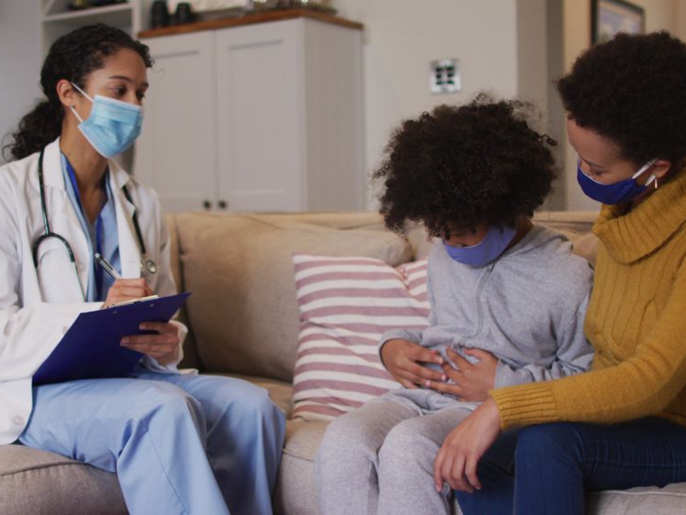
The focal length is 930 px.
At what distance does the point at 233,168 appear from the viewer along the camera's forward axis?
4426 millimetres

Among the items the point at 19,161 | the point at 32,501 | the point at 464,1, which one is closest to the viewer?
the point at 32,501

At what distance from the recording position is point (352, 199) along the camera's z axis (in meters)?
4.43

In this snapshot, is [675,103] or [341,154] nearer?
[675,103]

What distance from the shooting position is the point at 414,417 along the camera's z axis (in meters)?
1.56

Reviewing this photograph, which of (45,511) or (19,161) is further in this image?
(19,161)

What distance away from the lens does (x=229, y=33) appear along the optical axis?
169 inches

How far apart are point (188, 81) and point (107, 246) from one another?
262cm

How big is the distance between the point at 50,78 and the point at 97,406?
0.80m

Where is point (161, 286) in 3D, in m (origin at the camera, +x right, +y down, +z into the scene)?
(-0.42, 0.07, 2.14)

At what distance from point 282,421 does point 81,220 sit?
23.1 inches

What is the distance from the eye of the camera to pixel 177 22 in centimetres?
453

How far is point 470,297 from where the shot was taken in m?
1.72

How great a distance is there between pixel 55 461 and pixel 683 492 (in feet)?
3.43

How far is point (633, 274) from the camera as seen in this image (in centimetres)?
148

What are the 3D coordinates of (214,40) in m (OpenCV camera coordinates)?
(-0.61, -1.03, 4.36)

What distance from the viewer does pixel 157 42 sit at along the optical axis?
4.52m

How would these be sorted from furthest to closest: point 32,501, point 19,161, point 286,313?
1. point 286,313
2. point 19,161
3. point 32,501

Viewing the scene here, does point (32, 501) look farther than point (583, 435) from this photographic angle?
Yes

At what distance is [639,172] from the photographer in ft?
4.66

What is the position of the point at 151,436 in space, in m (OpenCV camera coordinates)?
(-0.33, 0.31, 1.61)

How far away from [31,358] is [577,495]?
996mm

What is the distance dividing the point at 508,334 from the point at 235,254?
3.14 feet
